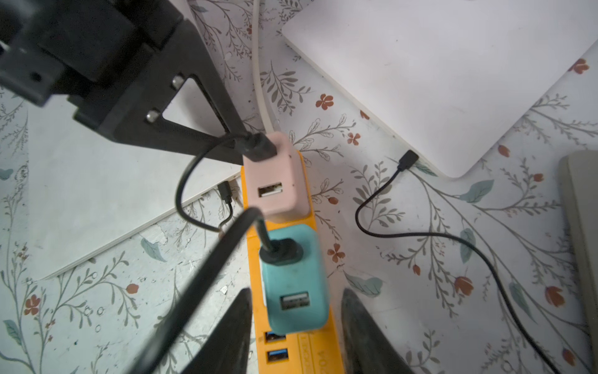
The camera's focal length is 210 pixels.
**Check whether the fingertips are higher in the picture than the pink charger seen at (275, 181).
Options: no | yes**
no

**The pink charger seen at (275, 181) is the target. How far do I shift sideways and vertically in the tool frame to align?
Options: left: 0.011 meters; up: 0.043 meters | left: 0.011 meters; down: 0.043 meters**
left: 0.011 meters; up: 0.043 meters

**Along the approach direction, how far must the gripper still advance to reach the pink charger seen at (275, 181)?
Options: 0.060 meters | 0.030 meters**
0.030 meters

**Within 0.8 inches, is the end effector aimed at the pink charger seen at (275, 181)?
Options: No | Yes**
No

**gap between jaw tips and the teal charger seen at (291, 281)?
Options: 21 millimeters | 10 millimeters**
10 millimeters

